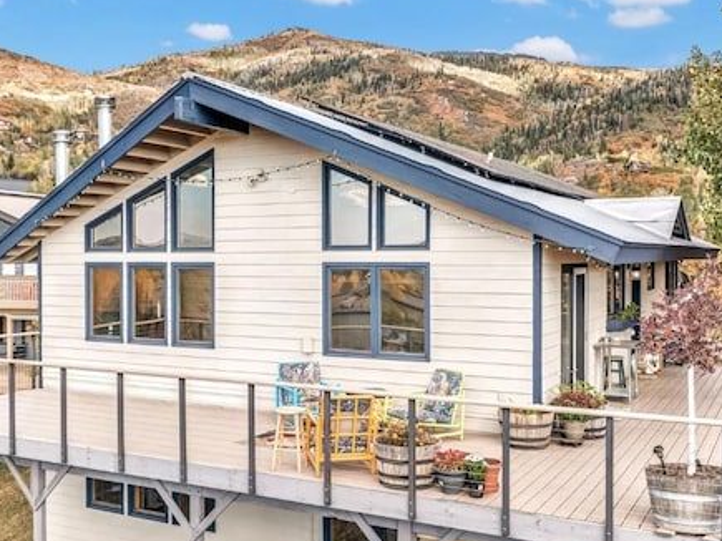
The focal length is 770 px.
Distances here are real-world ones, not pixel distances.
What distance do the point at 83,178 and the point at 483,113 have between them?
66.2 metres

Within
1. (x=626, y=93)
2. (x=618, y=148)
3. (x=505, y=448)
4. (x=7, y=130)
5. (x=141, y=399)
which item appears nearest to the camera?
(x=505, y=448)

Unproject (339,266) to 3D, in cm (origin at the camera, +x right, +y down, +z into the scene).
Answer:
(-25, -5, 908)

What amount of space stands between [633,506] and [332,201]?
484 cm

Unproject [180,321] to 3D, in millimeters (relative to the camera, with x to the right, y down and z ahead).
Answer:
(-2397, 671, 10233)

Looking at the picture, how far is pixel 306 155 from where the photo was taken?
9.29 metres

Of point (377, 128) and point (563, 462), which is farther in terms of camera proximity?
point (377, 128)

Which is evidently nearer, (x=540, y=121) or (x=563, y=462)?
(x=563, y=462)

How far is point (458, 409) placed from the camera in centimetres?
806

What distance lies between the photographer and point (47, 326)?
1128 centimetres

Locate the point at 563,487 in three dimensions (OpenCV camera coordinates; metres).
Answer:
(1.66, 1.77, 6.32)

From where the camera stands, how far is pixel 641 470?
6701 mm

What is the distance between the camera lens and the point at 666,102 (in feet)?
186

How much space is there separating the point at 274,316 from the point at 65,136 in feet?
29.6

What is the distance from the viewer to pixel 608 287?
11455 millimetres

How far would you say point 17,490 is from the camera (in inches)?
747

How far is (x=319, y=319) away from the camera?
918 centimetres

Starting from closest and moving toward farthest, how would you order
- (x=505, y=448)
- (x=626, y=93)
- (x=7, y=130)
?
(x=505, y=448) → (x=626, y=93) → (x=7, y=130)

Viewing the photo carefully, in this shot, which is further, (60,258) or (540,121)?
(540,121)

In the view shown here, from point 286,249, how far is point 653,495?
5.33 m

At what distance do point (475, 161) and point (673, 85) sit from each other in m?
55.2

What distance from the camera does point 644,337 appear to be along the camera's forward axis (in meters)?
6.60

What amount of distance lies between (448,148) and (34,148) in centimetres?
6785
